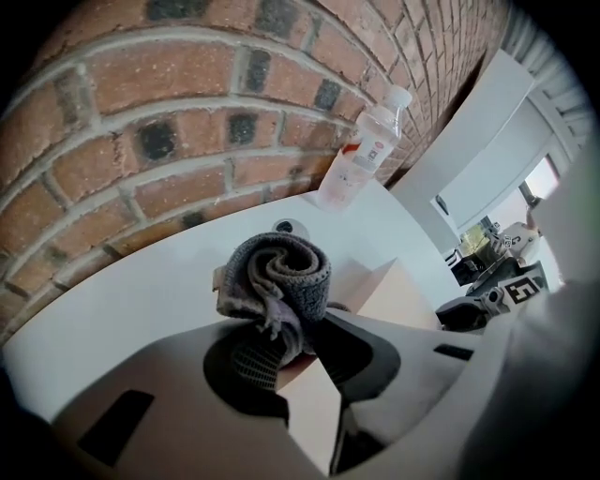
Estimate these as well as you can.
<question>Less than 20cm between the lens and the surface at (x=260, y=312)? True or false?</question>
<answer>True.</answer>
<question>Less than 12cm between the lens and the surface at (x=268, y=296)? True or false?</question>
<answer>True.</answer>
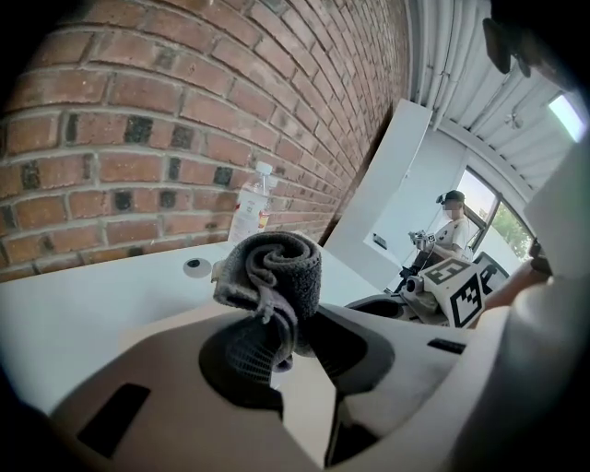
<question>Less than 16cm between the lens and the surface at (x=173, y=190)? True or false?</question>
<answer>False.</answer>
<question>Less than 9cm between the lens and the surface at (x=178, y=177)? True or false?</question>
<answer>False.</answer>
